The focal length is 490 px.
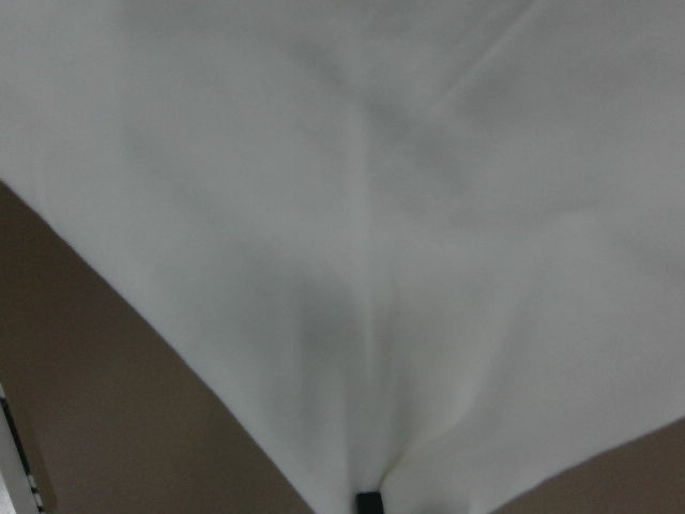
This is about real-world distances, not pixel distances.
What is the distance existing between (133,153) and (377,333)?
0.124m

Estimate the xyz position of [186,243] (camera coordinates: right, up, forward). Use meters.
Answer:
(-0.068, 0.005, 0.215)

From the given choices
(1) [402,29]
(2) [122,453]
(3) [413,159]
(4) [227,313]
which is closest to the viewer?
(1) [402,29]

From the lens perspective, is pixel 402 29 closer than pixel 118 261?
Yes

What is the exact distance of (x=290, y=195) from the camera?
203 millimetres

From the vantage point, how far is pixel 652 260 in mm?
184

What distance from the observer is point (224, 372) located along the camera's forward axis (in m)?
0.215

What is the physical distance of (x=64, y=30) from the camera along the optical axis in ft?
0.589

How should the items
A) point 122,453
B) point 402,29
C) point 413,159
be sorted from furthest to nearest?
point 122,453 > point 413,159 > point 402,29

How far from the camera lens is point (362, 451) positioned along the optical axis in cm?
19.3

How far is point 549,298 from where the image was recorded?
7.67 inches

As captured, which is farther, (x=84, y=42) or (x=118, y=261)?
(x=118, y=261)

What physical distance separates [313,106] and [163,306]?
0.111m

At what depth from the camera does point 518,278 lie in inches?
7.68

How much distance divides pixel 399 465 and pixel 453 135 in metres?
0.130

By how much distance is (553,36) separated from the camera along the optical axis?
0.165 m

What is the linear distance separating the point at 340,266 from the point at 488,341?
67 mm

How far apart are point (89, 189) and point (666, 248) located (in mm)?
230

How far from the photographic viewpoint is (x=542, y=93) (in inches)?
6.92

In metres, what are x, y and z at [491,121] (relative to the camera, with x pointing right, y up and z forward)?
(0.055, 0.049, 0.183)

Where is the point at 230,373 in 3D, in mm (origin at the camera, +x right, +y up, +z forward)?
(-49, -51, 213)

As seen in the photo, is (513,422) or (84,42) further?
(513,422)

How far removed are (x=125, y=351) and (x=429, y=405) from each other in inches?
5.72
